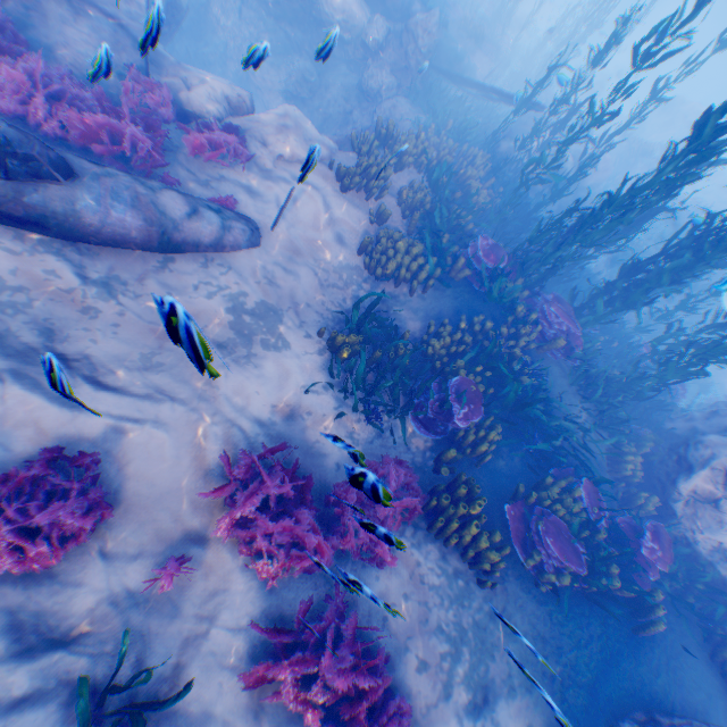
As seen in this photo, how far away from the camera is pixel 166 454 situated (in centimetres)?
491

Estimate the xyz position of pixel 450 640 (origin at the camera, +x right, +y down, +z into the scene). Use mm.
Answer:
(1227, 3906, 5133)

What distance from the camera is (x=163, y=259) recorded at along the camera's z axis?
6.15 m

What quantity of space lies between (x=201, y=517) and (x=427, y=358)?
4948 millimetres

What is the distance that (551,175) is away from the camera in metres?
9.76

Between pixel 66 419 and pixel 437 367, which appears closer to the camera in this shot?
pixel 66 419

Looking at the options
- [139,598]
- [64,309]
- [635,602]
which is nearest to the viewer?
[139,598]

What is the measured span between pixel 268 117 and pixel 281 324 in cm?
546

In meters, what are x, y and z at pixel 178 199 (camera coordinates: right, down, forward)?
(-3.14, -2.79, 6.18)

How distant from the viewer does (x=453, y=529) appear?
18.5 ft

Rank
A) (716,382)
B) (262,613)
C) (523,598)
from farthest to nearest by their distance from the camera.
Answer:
(716,382)
(523,598)
(262,613)

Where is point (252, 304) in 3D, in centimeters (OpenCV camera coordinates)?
(-202, -107, 664)

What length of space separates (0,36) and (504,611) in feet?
39.5

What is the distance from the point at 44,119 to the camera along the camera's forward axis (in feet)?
19.0

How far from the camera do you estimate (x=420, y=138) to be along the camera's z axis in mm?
10492

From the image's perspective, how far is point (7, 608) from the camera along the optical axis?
12.0 feet

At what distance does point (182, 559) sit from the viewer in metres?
4.31

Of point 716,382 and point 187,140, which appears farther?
point 716,382

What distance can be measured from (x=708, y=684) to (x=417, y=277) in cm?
904

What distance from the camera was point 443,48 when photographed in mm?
16250

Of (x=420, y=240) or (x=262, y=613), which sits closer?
(x=262, y=613)

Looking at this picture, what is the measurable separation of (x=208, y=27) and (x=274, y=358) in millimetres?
17074

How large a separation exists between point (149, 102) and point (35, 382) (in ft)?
19.8
